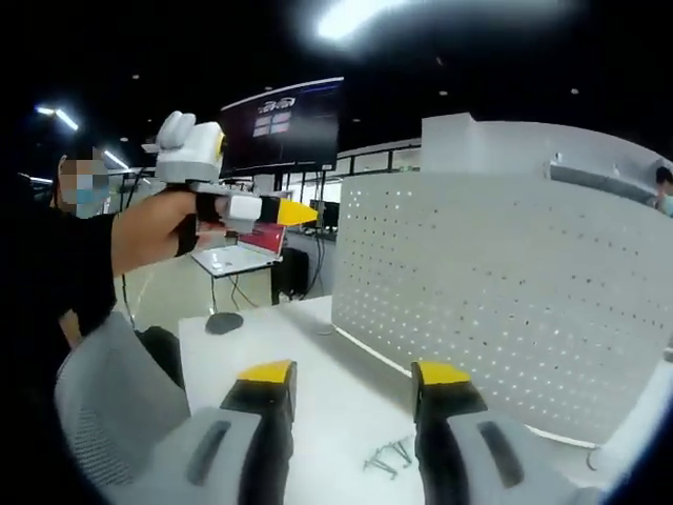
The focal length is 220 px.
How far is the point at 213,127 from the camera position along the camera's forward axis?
15.5 cm

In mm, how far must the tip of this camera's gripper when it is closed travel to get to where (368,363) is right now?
332

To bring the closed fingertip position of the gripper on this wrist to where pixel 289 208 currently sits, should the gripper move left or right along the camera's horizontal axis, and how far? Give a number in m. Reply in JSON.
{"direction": "left", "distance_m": 0.071}

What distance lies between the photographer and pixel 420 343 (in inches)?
14.19

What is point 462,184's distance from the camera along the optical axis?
0.290 metres

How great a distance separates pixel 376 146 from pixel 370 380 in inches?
178.02

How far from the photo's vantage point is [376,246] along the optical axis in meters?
0.429

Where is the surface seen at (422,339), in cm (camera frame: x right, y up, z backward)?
(12.8, -14.3, -35.7)

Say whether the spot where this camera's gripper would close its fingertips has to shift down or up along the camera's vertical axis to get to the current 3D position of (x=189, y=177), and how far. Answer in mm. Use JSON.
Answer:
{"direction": "up", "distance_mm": 129}

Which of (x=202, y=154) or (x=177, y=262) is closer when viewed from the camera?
(x=202, y=154)

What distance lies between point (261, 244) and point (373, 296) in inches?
21.73

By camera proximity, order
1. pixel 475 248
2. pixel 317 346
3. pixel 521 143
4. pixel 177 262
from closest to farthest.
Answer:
pixel 475 248 < pixel 317 346 < pixel 521 143 < pixel 177 262

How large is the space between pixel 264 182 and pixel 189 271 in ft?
7.560

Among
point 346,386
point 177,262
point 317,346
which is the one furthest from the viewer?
point 177,262

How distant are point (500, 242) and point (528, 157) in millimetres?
2688

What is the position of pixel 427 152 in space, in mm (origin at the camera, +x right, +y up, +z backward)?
(1092, 1475, -2720)

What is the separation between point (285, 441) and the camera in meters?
0.063

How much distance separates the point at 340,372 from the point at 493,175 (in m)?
0.421

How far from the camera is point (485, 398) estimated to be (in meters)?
0.259

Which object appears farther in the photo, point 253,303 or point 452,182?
point 253,303

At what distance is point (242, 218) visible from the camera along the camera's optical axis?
0.604 feet

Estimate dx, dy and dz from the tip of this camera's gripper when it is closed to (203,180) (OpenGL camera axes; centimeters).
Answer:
(-14.7, 12.7, -3.8)

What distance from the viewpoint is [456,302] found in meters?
0.309

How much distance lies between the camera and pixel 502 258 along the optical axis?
253 mm

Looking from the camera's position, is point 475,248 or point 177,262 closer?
point 475,248

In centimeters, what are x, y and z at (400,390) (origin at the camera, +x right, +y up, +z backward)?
(9.0, -23.6, -33.7)

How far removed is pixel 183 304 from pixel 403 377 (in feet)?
8.349
